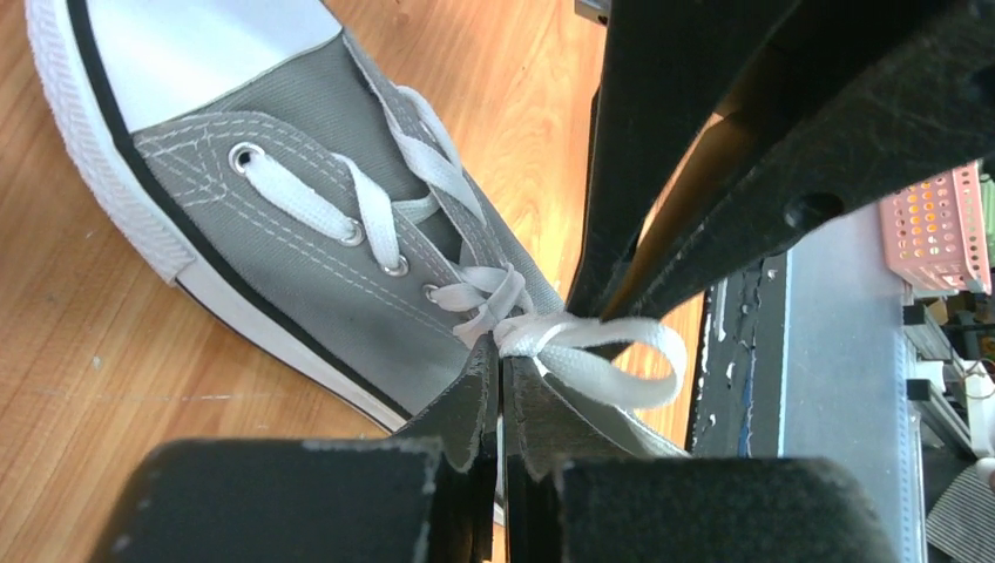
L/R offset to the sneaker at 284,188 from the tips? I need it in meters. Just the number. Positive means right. -0.056
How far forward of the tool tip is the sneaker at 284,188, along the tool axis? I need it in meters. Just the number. 0.022
